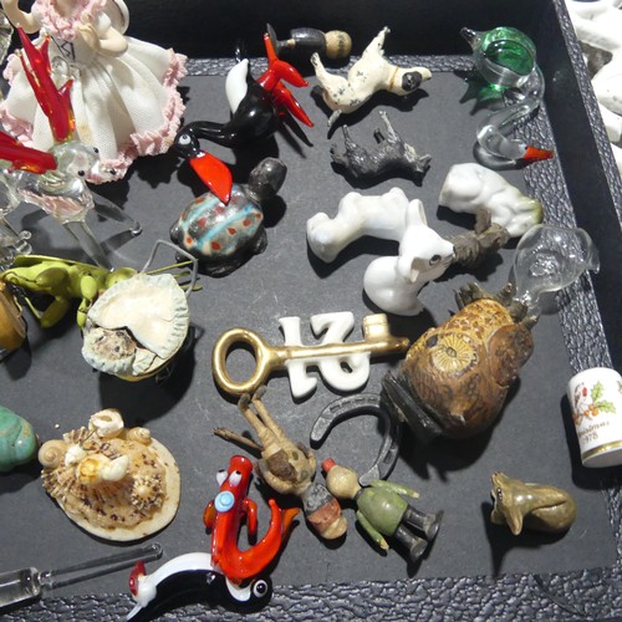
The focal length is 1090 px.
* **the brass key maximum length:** 2.3 inches
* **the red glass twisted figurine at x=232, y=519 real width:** 0.9 inches
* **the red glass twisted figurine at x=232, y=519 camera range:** 11.5 inches
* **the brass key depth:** 12.7 inches
